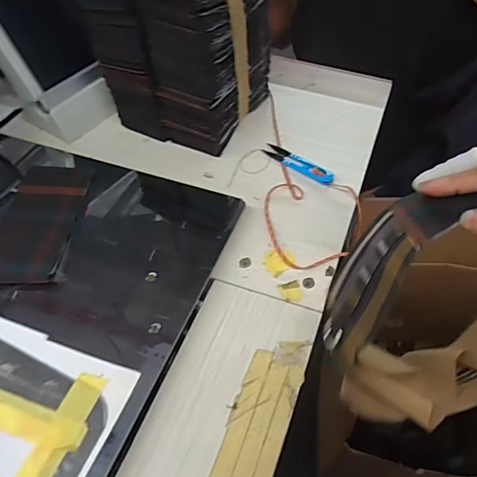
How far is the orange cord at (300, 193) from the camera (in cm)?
52.4
